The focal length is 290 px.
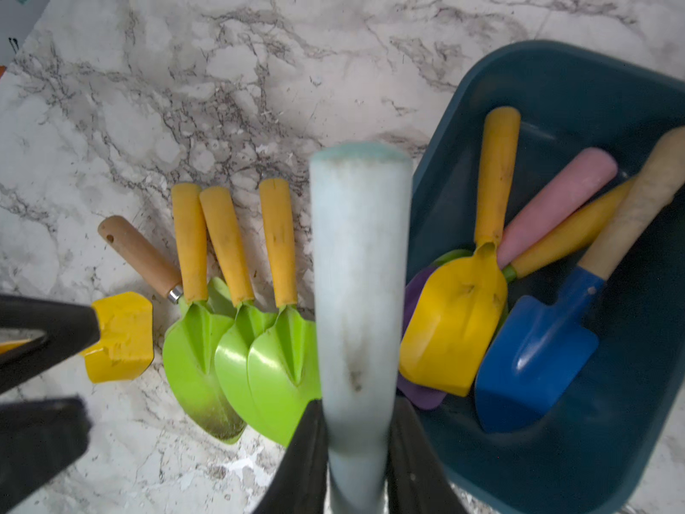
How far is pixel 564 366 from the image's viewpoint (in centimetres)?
18.8

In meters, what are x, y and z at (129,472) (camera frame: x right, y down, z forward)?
(-0.183, 0.173, 0.254)

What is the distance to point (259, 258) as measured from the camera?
258mm

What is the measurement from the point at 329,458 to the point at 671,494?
265 millimetres

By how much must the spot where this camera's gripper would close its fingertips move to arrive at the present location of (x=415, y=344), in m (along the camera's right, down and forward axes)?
(0.046, 0.005, 0.098)

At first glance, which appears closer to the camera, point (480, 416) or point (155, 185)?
point (480, 416)

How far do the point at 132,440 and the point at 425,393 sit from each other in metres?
0.255

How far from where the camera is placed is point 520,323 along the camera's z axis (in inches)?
7.48

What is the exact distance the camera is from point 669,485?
187 millimetres

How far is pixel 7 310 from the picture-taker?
9.6 cm

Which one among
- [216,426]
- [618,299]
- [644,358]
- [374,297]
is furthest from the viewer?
[216,426]

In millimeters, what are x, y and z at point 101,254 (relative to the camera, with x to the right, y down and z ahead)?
(-236, -2, 289)

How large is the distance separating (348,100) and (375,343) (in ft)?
0.822

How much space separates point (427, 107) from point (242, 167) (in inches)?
6.92

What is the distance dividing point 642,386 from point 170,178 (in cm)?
38.1

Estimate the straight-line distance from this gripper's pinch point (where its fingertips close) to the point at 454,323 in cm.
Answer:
11.8

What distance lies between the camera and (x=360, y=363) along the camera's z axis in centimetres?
6.6

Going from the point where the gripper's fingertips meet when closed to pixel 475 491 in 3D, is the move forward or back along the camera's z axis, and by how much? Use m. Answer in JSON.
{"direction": "forward", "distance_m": 0.053}

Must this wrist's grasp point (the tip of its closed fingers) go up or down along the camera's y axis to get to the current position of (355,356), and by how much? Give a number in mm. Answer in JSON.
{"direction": "up", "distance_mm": 29}

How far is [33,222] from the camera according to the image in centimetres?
30.8

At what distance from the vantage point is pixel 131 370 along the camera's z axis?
0.246m

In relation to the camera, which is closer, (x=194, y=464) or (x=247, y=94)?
(x=194, y=464)

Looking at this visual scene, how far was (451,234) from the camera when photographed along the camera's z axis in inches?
9.01

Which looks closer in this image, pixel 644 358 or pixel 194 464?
pixel 644 358

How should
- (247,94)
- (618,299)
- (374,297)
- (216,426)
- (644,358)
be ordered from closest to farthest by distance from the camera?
(374,297)
(644,358)
(618,299)
(216,426)
(247,94)

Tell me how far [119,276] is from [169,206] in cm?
7.8

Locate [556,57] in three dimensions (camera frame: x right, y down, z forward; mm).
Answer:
(132, -115, 173)
